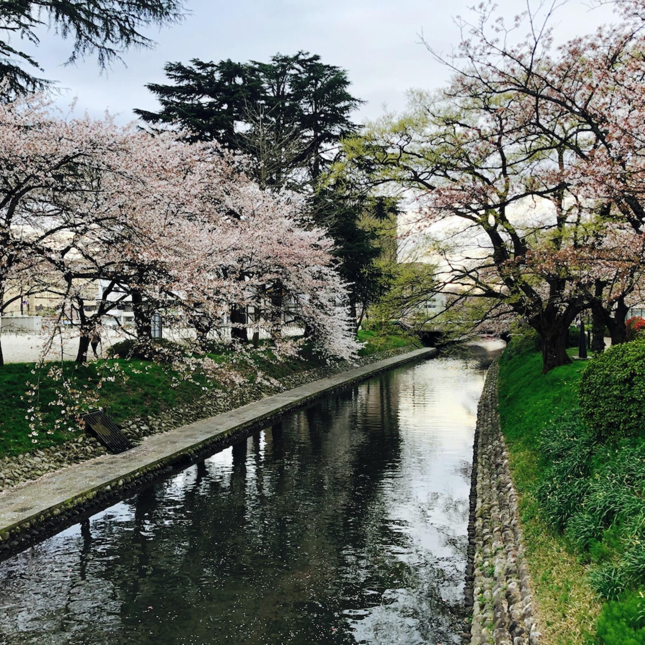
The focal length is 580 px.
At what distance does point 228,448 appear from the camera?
1698 cm

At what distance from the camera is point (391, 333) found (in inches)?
721

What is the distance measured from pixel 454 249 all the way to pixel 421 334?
43.5 metres

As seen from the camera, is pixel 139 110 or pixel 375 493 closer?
pixel 375 493

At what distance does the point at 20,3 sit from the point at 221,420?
13413 mm

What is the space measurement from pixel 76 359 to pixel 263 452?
6.10 metres

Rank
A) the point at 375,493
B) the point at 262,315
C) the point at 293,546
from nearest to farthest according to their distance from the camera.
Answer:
the point at 293,546, the point at 375,493, the point at 262,315

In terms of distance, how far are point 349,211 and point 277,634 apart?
2839cm

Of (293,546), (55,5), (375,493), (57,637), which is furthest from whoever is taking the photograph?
(55,5)

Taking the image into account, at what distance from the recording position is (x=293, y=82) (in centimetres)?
3381

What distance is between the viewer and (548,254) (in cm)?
1326

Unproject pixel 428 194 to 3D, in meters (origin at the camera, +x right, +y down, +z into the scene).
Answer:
(2.82, -3.40, 15.33)

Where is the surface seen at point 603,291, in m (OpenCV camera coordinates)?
(8.55, -0.95, 17.56)

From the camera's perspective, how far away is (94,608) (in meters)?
7.71

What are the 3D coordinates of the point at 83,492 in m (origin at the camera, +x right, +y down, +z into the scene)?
(-4.62, 3.28, 11.15)

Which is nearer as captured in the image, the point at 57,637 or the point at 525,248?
the point at 57,637

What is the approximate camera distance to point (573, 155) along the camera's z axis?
15.5 meters

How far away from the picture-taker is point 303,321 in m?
31.0

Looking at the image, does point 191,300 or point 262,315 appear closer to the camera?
point 191,300

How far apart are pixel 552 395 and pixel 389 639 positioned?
9446mm

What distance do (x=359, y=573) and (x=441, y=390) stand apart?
22670 mm

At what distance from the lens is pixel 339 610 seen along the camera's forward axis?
7758 millimetres

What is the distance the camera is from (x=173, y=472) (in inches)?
559
